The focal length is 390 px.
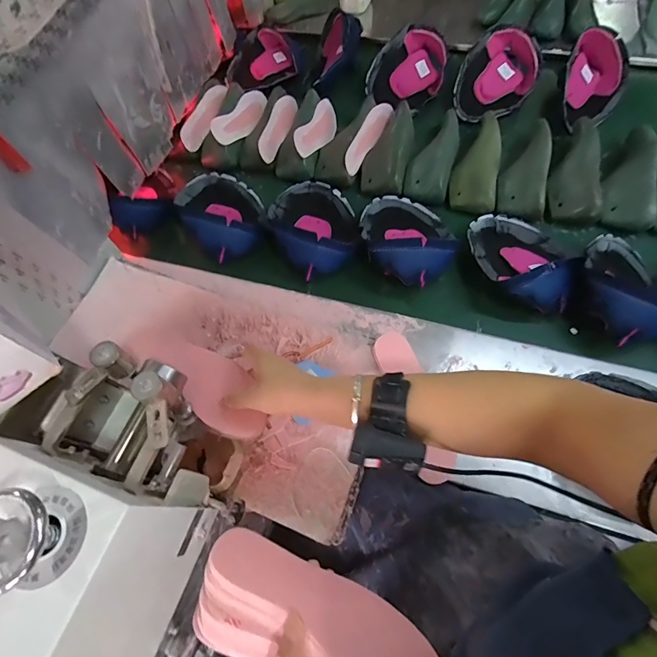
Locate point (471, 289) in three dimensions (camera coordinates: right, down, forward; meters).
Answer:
(0.255, -0.069, 0.703)

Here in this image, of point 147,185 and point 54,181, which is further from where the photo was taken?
point 147,185

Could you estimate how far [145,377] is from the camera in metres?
0.395

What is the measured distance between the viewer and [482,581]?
42.8cm

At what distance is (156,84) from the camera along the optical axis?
0.766 m

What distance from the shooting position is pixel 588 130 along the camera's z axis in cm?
79.0

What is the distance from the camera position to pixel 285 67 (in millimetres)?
1007

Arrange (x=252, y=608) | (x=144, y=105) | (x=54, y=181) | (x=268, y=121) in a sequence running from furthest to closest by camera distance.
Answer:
(x=268, y=121)
(x=144, y=105)
(x=54, y=181)
(x=252, y=608)

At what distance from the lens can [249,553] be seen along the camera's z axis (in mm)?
378

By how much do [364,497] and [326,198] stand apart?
0.581 meters

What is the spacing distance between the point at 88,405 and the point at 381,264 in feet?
1.603

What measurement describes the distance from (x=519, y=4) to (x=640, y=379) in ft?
3.093

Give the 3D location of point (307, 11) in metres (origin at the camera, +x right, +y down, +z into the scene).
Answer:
(-0.060, -0.895, 1.112)

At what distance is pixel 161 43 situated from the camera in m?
0.777

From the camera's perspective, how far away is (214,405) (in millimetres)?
477

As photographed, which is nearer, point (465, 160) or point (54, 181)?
point (54, 181)

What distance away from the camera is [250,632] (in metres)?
0.348

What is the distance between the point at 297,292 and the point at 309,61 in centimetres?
71.6

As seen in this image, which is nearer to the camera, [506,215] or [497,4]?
[506,215]

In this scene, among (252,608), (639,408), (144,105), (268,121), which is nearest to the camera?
(639,408)

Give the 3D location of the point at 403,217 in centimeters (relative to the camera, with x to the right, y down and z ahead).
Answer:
(15.2, -22.5, 79.7)

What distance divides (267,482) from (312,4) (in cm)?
125.0

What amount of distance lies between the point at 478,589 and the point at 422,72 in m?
1.033
